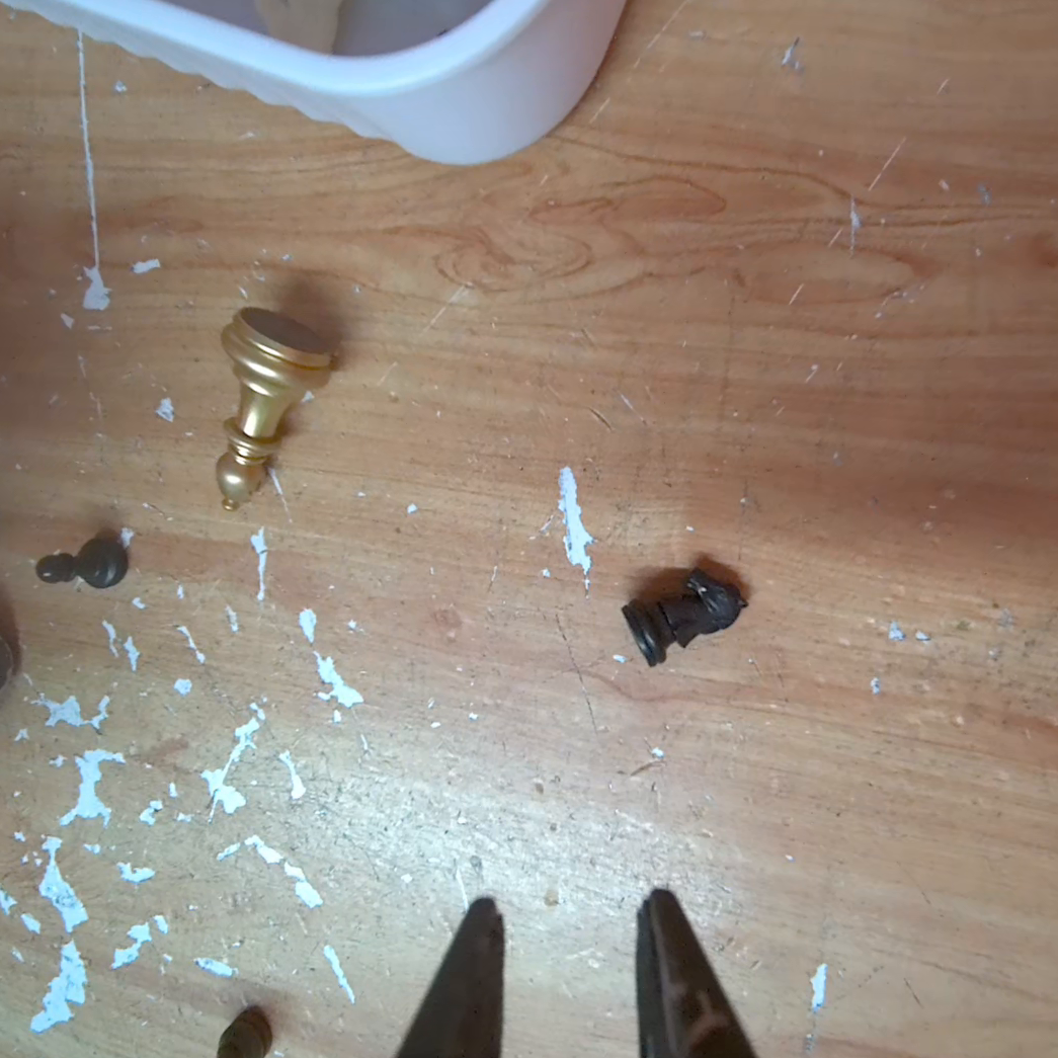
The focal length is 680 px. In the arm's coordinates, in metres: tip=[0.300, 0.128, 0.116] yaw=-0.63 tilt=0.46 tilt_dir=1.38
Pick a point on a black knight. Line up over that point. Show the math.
Black knight: pixel (684, 615)
Going straight down, the gripper lands at: (653, 715)
Error right in the picture ≈ 0.008 m
Error up in the picture ≈ 0.029 m
Picture right, in the arm's axes = (cos(yaw), sin(yaw)) = (cos(-0.63), sin(-0.63)) = (0.808, -0.589)
Picture up, in the arm's axes = (-sin(yaw), cos(yaw)) = (0.589, 0.808)
Move = error right * picture right + error up * picture up = 0.008 * (0.808, -0.589) + 0.029 * (0.589, 0.808) = (0.024, 0.019) m
Goal = tip + move = (0.300, 0.128) + (0.024, 0.019) = (0.324, 0.147) m
Length of the move = sqrt(0.024^2 + 0.019^2) = 0.031 m
Lined up before the move (within 0.02 m)? 0.031 >= 0.02, so no
